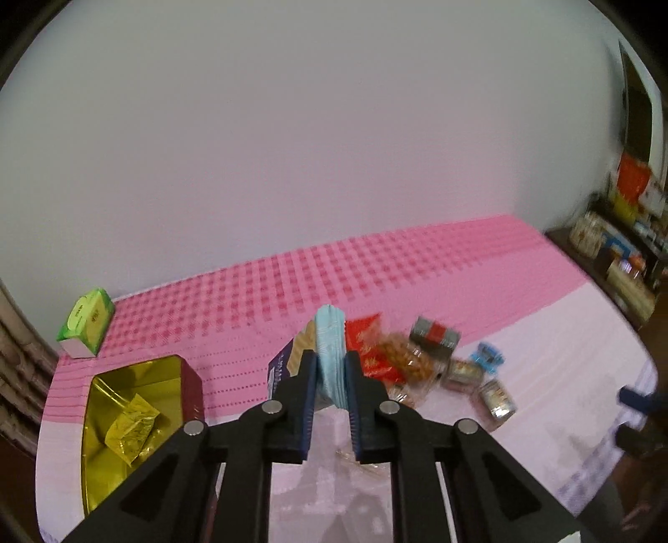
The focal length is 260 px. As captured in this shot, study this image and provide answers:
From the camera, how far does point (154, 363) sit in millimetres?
276

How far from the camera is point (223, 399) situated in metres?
0.290

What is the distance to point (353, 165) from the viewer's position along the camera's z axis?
41.8cm

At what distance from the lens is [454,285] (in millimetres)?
412

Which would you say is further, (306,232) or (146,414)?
(306,232)

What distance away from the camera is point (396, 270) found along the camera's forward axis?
440mm

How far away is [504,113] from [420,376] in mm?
587

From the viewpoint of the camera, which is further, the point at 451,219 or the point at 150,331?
the point at 451,219

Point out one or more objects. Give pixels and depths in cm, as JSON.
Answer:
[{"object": "pale blue packet", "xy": [331, 354], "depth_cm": 11.7}]

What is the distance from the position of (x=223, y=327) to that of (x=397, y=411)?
1.206ft

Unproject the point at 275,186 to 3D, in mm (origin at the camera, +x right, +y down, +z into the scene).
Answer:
(-93, -174, 411)

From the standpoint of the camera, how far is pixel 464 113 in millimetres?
377

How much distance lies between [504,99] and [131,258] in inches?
34.75

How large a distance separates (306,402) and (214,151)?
16.22 inches

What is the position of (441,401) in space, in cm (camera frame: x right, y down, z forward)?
(13.3, 13.5, 26.0)

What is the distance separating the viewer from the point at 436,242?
1.618 ft

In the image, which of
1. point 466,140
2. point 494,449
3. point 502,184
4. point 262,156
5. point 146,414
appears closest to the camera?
point 494,449

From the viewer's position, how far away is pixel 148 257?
1.387 feet
